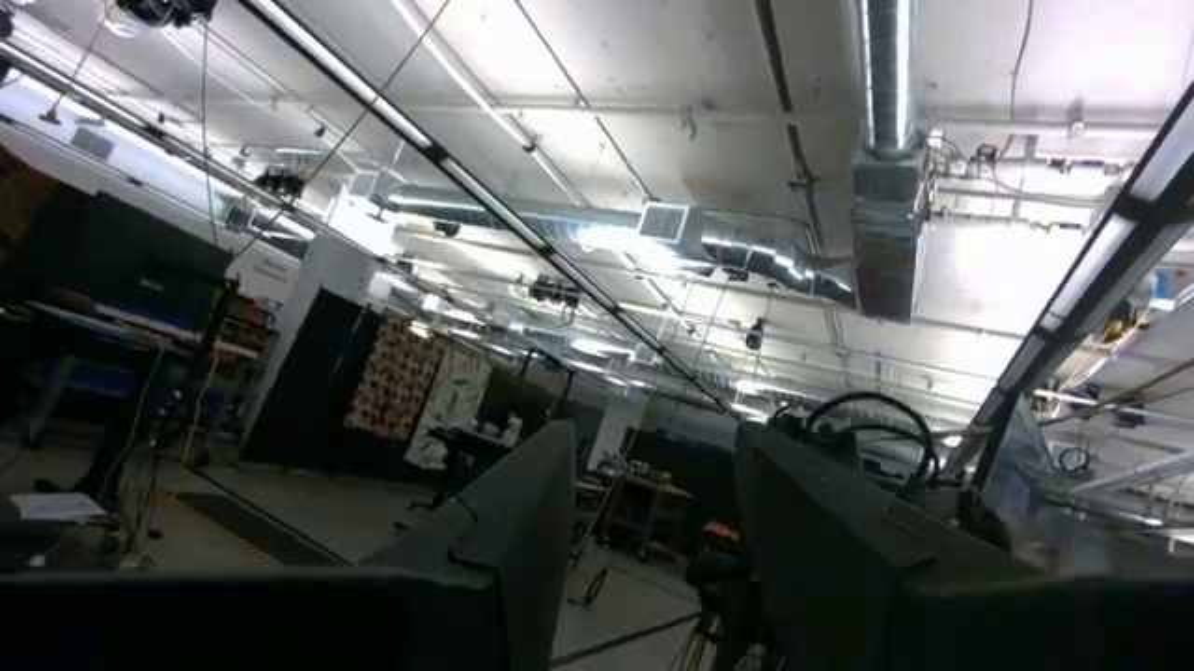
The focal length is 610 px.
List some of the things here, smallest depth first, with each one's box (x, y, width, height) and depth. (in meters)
- silver metal air duct: [858, 0, 58, 160]; 1.789 m
- white paper: [9, 492, 97, 30]; 2.571 m
- black floor mat: [174, 492, 169, 75]; 3.413 m
- silver metal air duct: [373, 186, 483, 122]; 3.615 m
- white air vent: [638, 203, 52, 41]; 3.735 m
- fluorescent ceiling light: [576, 226, 111, 44]; 3.872 m
- white air vent: [71, 127, 43, 33]; 4.096 m
- wooden table: [601, 475, 91, 86]; 5.448 m
- black curtain: [631, 432, 110, 123]; 5.457 m
- patterned brown curtain: [345, 317, 101, 125]; 5.507 m
- light patterned fabric: [405, 349, 88, 121]; 5.727 m

